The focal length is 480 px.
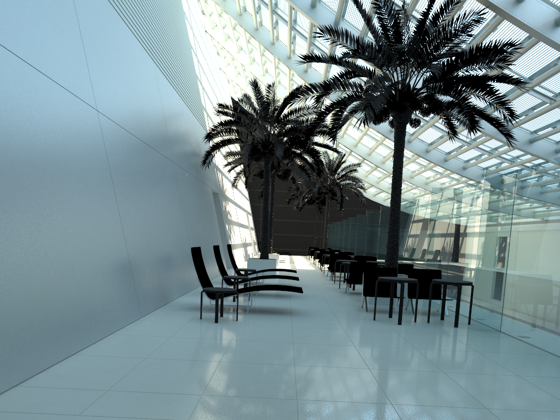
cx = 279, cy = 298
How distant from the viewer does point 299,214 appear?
41050 millimetres

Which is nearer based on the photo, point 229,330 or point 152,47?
point 229,330

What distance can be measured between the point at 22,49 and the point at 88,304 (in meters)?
2.94

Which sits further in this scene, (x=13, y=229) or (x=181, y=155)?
(x=181, y=155)

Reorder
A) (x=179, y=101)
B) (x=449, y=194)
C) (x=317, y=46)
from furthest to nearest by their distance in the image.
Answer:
(x=317, y=46) → (x=179, y=101) → (x=449, y=194)

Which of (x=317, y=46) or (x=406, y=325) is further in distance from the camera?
(x=317, y=46)

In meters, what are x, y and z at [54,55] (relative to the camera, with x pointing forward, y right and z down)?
(6.14, -2.90, -3.13)

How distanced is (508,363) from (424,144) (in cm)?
1854

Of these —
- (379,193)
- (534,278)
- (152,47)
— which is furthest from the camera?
(379,193)

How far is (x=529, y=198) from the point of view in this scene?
7213 mm

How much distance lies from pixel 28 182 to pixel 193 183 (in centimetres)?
1015

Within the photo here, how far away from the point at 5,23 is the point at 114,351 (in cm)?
368

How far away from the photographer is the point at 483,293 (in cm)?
790

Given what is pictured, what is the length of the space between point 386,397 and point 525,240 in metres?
4.44

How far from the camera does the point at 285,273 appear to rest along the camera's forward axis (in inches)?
765

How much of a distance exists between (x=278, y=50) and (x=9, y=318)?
21.0 metres

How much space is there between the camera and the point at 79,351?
5.43 meters

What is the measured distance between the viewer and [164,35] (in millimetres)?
14154

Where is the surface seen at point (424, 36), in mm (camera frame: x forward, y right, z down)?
(10396, 3154, -5709)

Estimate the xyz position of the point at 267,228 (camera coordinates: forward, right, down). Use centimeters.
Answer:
(1681, -45, -248)

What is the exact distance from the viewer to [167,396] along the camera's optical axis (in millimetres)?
4068

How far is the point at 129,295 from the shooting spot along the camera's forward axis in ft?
24.1

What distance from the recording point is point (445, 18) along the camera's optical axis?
1191cm
